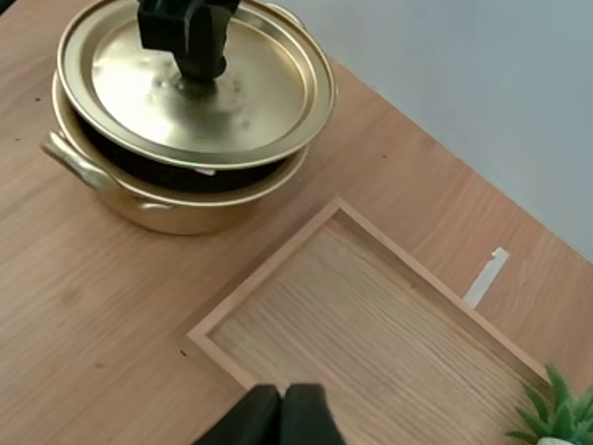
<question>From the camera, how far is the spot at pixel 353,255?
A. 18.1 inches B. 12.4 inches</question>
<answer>A</answer>
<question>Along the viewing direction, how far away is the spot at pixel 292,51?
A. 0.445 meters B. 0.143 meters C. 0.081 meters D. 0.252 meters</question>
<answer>A</answer>
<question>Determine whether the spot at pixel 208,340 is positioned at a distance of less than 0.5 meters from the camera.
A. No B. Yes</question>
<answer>B</answer>
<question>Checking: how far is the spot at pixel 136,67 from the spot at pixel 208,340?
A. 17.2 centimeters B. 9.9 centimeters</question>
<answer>A</answer>
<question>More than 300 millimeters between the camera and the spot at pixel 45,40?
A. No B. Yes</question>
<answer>B</answer>
